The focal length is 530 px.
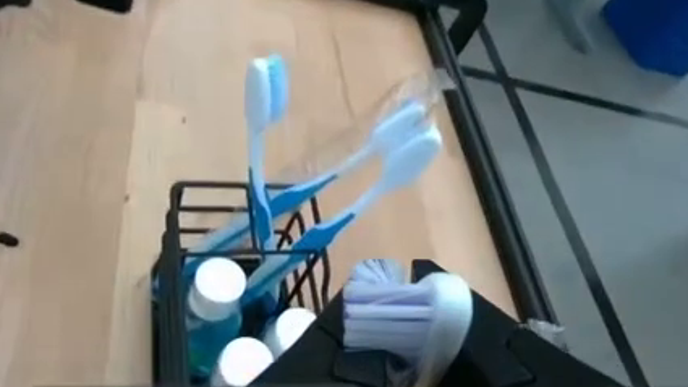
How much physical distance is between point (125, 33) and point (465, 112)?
31.9 cm

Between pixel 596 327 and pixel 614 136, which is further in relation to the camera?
pixel 614 136

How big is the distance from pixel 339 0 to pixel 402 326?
0.560 m

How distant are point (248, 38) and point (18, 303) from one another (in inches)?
11.94

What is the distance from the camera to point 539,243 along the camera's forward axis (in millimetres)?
1703

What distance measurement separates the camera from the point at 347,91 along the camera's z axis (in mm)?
497

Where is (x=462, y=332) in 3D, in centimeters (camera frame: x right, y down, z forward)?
(1.6, 1.9, 7.2)

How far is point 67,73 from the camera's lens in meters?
0.390

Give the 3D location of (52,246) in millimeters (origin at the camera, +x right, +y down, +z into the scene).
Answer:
(-176, 32, 314)

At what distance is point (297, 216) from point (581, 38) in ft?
9.272

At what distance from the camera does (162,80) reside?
42.2cm

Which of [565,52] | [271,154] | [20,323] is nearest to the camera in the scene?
[20,323]

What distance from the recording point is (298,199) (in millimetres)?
265

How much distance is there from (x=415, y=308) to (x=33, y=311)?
0.282 meters

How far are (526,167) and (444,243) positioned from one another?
1.605 m

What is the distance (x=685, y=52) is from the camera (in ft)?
9.193

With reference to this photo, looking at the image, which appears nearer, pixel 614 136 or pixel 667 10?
pixel 614 136

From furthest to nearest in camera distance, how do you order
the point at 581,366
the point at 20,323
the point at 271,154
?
the point at 271,154 → the point at 20,323 → the point at 581,366

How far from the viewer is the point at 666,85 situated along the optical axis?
280.2 centimetres

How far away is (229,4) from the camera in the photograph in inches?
20.05

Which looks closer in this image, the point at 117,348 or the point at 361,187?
the point at 117,348

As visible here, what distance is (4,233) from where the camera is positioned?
0.307m

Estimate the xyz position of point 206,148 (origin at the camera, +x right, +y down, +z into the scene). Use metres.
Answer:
(-0.105, -0.035, 0.398)
